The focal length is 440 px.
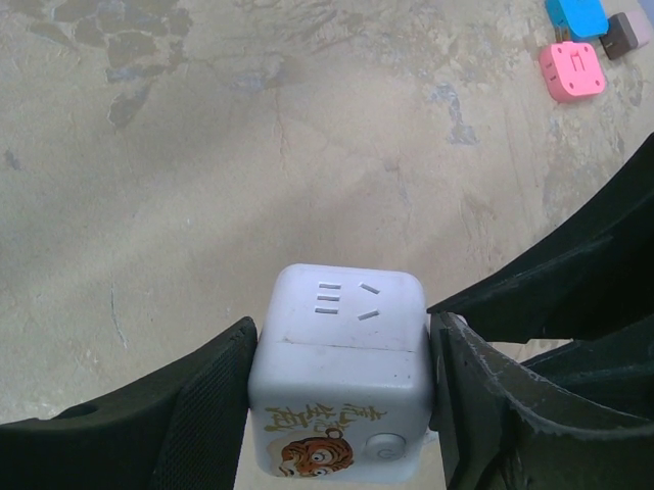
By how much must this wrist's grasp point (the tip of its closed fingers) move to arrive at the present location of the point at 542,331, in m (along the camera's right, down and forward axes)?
(0.087, 0.013, 0.037)

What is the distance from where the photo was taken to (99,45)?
27.4 centimetres

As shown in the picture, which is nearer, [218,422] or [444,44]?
[218,422]

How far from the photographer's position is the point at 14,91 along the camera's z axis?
25.5 centimetres

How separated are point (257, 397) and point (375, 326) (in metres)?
0.042

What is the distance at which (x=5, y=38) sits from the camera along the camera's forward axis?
0.258 metres

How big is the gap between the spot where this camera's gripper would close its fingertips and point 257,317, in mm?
138

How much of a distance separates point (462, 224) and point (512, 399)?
27.5 centimetres

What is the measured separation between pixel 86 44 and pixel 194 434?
0.859 feet

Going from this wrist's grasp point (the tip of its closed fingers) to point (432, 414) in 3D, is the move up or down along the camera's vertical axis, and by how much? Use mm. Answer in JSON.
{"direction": "down", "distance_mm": 27}

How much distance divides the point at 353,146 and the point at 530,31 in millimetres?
244

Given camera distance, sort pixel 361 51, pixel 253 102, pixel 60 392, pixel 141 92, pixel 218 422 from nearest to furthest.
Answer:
pixel 218 422, pixel 60 392, pixel 141 92, pixel 253 102, pixel 361 51

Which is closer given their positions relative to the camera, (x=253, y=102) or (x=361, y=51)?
(x=253, y=102)

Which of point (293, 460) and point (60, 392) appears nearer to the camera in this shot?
point (293, 460)

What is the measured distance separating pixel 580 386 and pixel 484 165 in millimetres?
259

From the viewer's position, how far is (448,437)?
0.409ft

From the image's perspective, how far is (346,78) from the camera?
1.075 feet

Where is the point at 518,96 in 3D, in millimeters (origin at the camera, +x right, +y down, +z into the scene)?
(177, -137, 387)

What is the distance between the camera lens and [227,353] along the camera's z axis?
0.115 m

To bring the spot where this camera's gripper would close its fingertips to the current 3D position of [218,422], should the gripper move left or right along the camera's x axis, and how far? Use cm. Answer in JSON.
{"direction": "left", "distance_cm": 3.4}

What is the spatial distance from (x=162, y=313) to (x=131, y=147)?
0.099m

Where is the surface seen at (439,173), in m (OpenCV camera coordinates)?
(0.090, -0.057, 0.341)

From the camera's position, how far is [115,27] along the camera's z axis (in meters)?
0.278

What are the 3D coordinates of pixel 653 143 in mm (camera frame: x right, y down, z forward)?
(117, -37, 144)

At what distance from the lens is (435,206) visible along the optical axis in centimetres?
33.4

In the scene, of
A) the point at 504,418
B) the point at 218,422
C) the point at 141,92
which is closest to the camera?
the point at 504,418

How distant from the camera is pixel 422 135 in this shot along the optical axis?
342 mm
